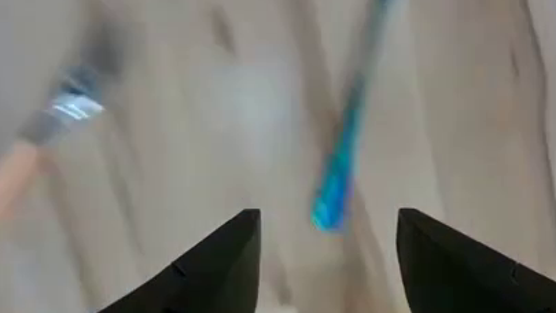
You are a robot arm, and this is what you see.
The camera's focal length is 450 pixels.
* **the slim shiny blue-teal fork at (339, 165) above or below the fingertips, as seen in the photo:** above
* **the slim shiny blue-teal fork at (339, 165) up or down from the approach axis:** down
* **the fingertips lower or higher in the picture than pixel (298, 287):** higher
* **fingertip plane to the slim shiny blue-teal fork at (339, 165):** 12.7 cm
